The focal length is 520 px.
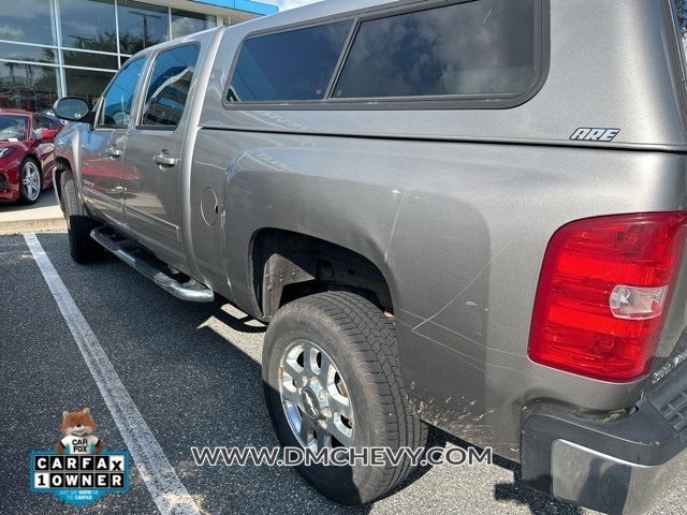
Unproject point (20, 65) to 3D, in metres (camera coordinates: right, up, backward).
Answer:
(-9.13, 5.42, -14.73)

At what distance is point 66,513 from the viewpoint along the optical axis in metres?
2.18

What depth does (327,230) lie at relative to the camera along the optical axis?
6.53 ft

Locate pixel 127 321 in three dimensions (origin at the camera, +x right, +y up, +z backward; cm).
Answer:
(-170, -50, -410)

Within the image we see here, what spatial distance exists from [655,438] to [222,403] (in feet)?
7.24

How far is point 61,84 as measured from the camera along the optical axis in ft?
51.2

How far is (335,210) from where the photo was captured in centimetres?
194

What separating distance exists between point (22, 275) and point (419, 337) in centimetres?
488

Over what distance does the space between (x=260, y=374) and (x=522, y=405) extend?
2097mm

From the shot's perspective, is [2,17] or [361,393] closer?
[361,393]

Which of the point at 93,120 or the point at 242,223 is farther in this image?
the point at 93,120

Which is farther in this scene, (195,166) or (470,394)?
(195,166)

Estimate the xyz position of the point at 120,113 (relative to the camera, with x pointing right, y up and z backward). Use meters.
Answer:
(-1.79, 1.16, -4.18)

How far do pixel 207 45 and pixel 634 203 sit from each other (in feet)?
8.31

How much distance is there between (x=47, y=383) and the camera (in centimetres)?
314

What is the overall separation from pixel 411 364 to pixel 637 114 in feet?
3.37

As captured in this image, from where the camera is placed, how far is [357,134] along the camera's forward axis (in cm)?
197

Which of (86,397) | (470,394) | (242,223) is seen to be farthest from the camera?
(86,397)

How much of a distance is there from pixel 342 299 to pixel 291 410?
637mm

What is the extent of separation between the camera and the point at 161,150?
126 inches

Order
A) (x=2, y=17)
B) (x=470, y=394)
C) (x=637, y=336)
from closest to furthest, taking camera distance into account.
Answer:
(x=637, y=336) → (x=470, y=394) → (x=2, y=17)

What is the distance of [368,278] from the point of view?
2312 mm

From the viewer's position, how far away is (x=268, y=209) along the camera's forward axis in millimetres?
2273
